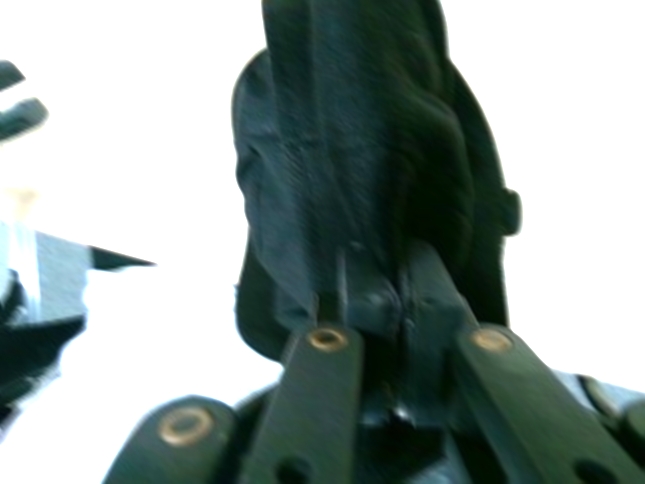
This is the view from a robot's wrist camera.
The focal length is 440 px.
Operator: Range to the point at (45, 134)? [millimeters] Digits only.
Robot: 421
